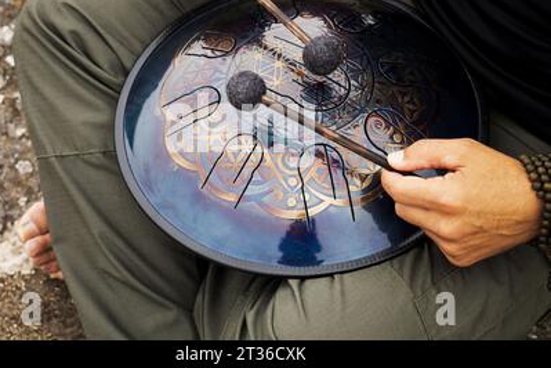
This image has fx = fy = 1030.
### Does the wooden drumstick located at (x=257, y=94) fall at a range of less than 60 cm from the camera? Reply YES or NO.
NO

### Does the handpan drum located at (x=271, y=154) fall at a range of less than 50 cm from the camera? Reply YES or NO.
NO

### Does the surface at (x=432, y=11) fall at a range of less than 210 cm from the camera? Reply YES or NO.
YES

### Does the surface at (x=358, y=267) fall at a range of less than 200 cm from the camera? Reply YES or NO.
YES

